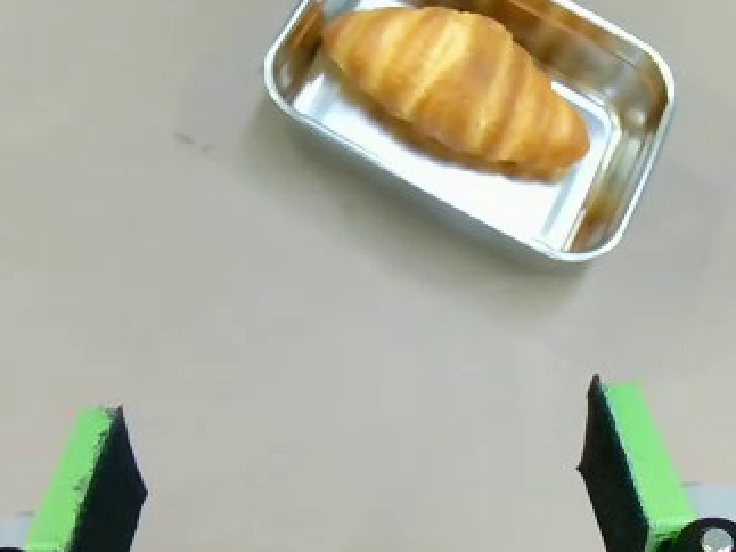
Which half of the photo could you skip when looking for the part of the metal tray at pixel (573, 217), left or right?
Left.
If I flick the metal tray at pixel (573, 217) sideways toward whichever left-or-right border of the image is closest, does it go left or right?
Right.
